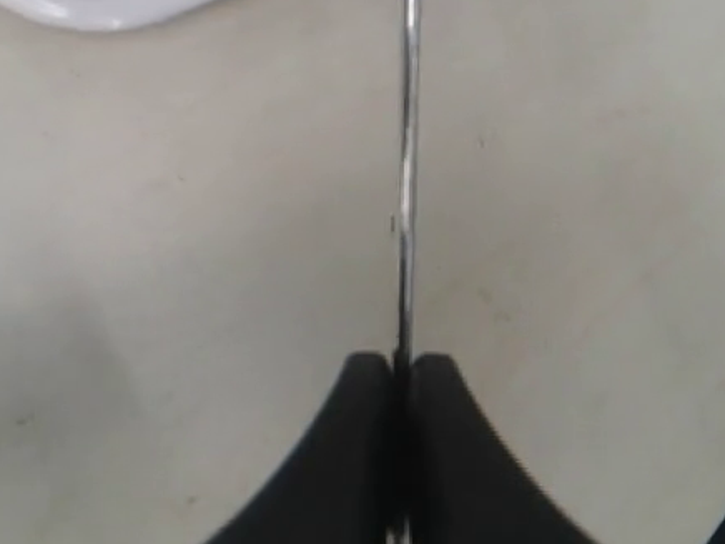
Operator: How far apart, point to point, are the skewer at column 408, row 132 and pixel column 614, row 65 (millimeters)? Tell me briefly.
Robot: Just about 90 millimeters.
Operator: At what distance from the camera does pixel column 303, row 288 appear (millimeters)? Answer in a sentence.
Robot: Its depth is about 186 millimeters.
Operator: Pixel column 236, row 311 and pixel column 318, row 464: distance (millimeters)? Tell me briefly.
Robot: Around 93 millimeters.
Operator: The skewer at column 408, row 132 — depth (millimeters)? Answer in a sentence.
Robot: It's roughly 204 millimeters from the lens.
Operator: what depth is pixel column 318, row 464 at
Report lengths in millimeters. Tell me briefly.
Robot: Depth: 87 millimeters.
